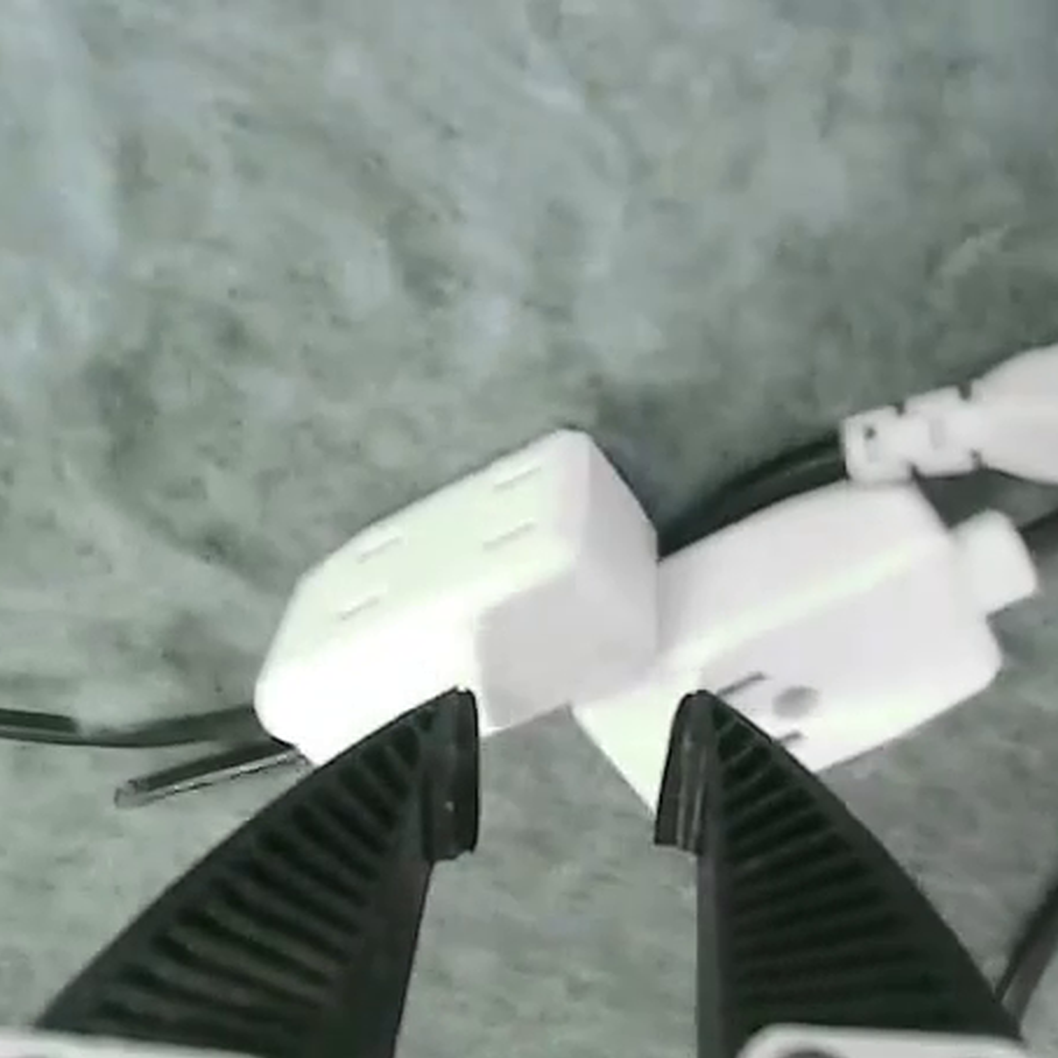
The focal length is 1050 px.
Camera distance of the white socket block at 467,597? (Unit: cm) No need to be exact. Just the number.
13
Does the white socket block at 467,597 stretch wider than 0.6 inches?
yes
